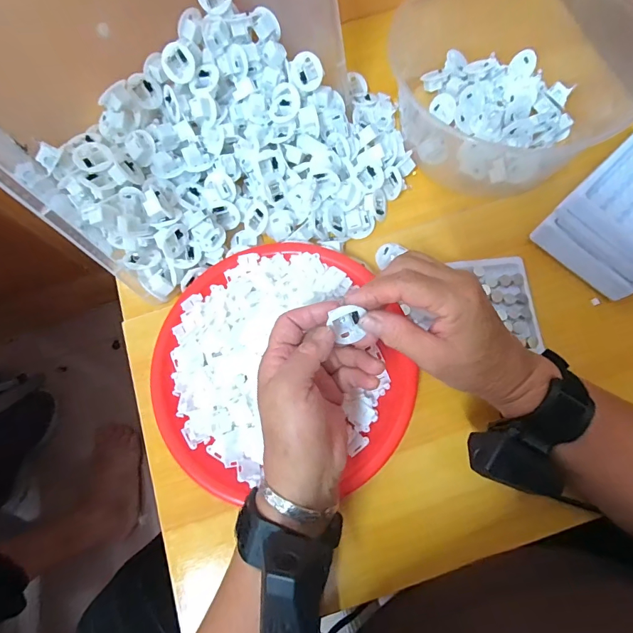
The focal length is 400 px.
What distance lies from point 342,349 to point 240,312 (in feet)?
0.374

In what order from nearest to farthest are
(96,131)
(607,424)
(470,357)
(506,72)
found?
(470,357)
(607,424)
(96,131)
(506,72)

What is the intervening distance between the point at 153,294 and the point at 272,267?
11.2 cm

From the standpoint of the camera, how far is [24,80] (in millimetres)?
419

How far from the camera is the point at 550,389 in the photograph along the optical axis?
281 mm

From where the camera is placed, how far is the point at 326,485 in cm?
26.8

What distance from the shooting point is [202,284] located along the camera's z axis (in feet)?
1.254

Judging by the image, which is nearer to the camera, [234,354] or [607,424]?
[607,424]

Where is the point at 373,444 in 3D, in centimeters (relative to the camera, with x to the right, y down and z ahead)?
(4.8, 10.9, 34.0)

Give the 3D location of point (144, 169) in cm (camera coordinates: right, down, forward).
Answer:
(-16.8, -14.3, 39.0)

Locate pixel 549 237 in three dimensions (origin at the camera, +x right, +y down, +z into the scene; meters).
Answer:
(0.219, -0.074, 0.376)

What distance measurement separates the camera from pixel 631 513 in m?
0.283

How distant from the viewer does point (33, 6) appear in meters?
0.418

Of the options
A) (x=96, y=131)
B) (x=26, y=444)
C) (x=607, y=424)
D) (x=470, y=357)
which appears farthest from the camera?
(x=26, y=444)

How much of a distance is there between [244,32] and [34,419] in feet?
2.658

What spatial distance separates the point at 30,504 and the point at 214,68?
0.847 metres

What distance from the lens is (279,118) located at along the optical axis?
407 millimetres

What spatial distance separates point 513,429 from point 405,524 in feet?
0.416

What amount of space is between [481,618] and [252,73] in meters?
0.528

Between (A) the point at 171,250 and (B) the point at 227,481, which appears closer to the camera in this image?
(B) the point at 227,481

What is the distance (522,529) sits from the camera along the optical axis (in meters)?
0.332

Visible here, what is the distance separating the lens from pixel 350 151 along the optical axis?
1.336 feet

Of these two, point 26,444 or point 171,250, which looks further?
point 26,444
